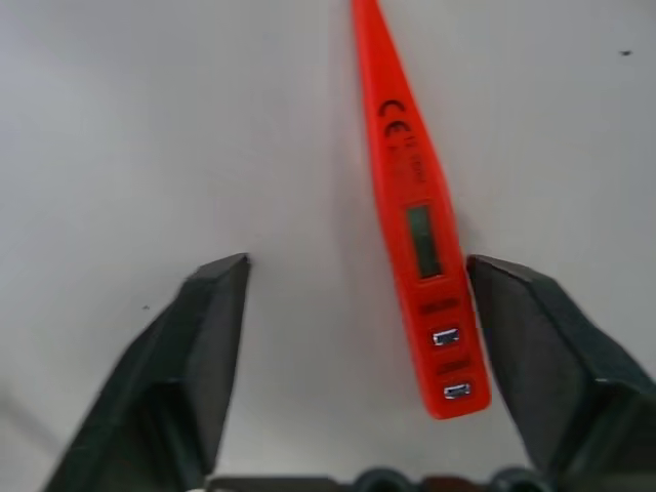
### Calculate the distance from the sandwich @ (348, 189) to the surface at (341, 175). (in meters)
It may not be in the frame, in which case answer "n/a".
n/a

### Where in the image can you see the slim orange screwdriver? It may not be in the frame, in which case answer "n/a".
(420, 211)

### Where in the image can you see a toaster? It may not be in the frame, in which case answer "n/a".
n/a

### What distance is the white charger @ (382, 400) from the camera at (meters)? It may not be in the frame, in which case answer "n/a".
n/a

